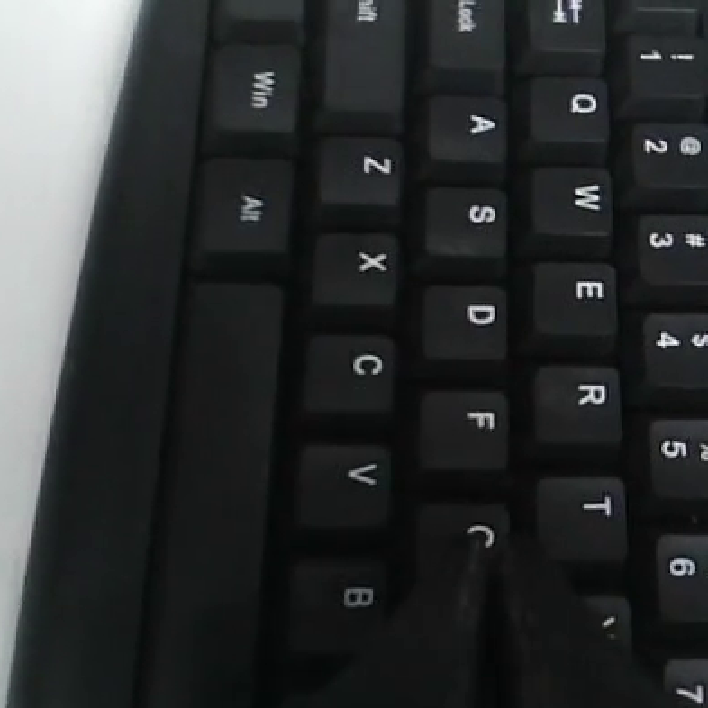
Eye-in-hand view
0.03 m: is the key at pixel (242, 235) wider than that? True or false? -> false
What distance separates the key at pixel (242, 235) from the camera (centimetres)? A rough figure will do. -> approx. 15 cm
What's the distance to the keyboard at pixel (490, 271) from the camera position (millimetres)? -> approx. 156 mm
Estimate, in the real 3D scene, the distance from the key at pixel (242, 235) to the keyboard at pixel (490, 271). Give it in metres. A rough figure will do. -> approx. 0.04 m
